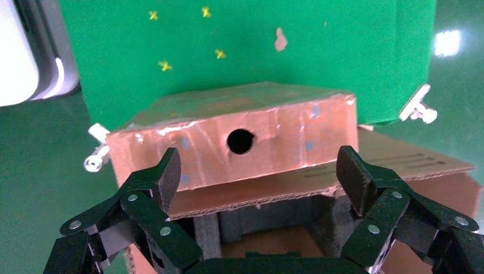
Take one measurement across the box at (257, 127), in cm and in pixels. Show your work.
Real span ≈ 17.6 cm
Edge pixels: (110, 155), (356, 109)
Span in the image = sqrt((356 - 110)^2 + (155 - 109)^2) = 250 px
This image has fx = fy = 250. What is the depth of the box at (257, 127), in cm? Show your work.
Depth = focal length * real span / span in the image = 250 * 17.6 / 250 = 17.6 cm
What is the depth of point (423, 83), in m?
0.412
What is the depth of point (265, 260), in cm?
6.9
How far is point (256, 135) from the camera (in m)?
0.175
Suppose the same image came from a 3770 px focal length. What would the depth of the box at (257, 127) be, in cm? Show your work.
Depth = focal length * real span / span in the image = 3770 * 17.6 / 250 = 265.4 cm
